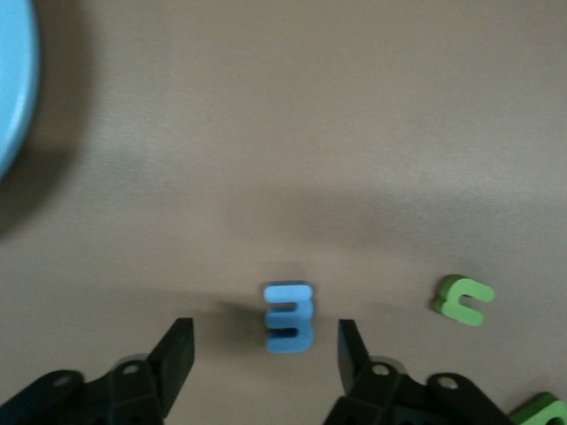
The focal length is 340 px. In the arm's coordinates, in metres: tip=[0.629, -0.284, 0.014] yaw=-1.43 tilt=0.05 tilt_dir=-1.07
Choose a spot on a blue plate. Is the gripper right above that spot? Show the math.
Blue plate: pixel (19, 26)
Spot straight below the gripper: (265, 331)
Error right in the image ≈ -0.096 m
Error up in the image ≈ 0.143 m
Image right, in the arm's axes = (cos(yaw), sin(yaw)) = (cos(-1.43), sin(-1.43)) = (0.140, -0.990)
Image up, in the arm's axes = (-sin(yaw), cos(yaw)) = (0.990, 0.140)
Move = error right * image right + error up * image up = -0.096 * (0.140, -0.990) + 0.143 * (0.990, 0.140) = (0.128, 0.115) m
New position = tip + move = (0.629, -0.284) + (0.128, 0.115) = (0.757, -0.169) m
Length of the move = sqrt(0.128^2 + 0.115^2) = 0.172 m
Lined up (within 0.02 m)? 0.172 >= 0.02, so no
